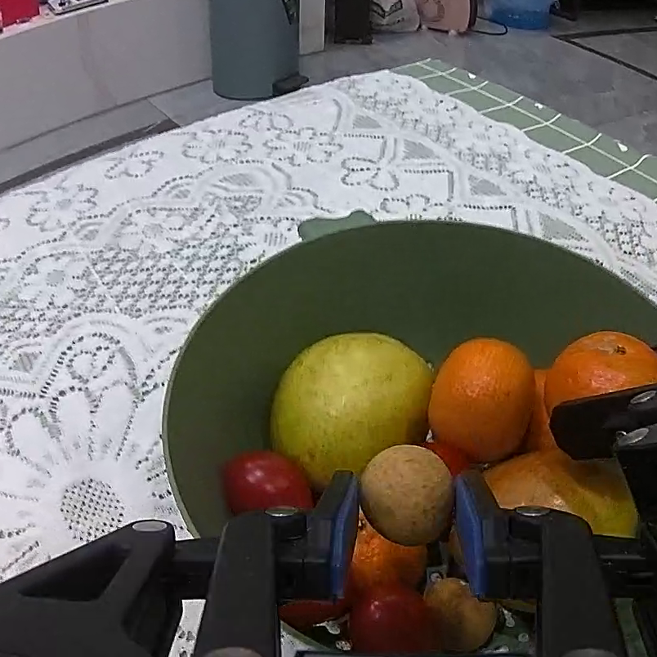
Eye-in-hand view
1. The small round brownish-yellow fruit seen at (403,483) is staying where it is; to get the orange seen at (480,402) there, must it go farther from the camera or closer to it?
closer
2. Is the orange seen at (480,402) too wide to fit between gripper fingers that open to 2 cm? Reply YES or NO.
YES
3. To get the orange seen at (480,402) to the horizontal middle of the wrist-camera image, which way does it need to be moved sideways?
left
